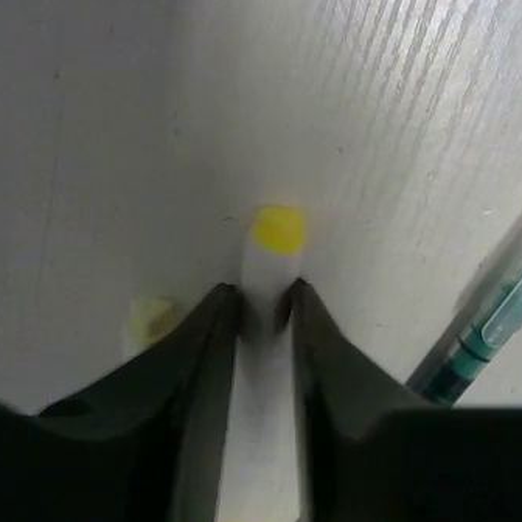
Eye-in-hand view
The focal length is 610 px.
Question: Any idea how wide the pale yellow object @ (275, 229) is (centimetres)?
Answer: 1.2 cm

